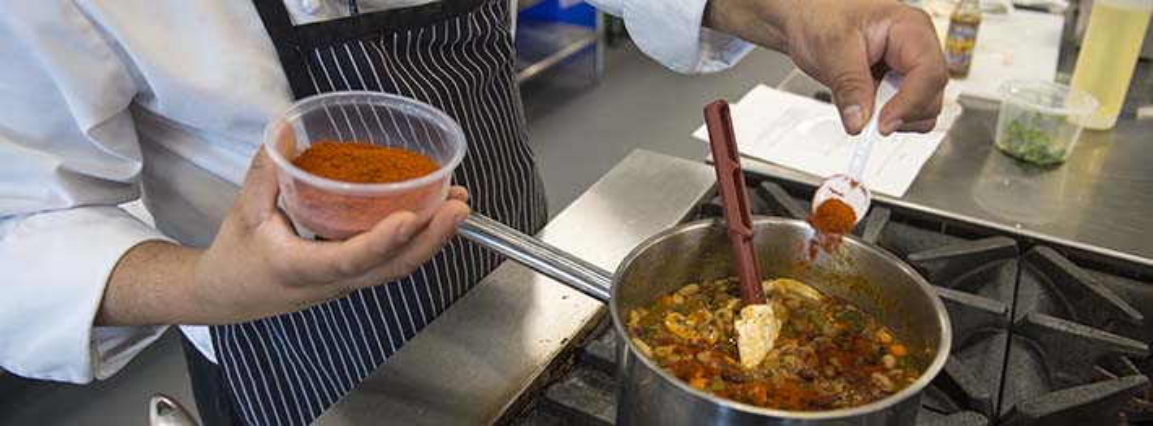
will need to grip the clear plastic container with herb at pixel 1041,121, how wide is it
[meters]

0.11 metres.

